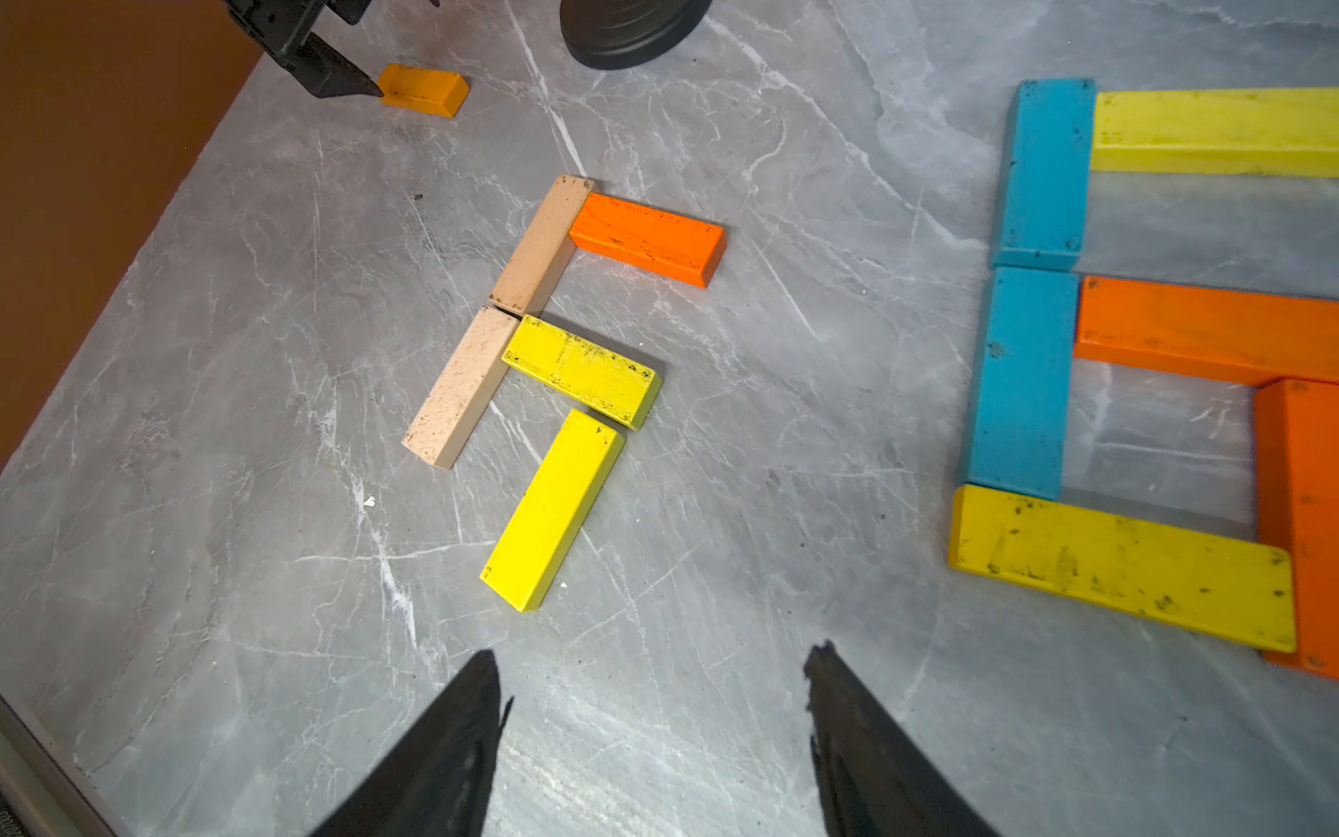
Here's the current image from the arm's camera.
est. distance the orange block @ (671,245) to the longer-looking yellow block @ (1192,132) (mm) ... 226
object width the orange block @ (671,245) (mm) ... 32
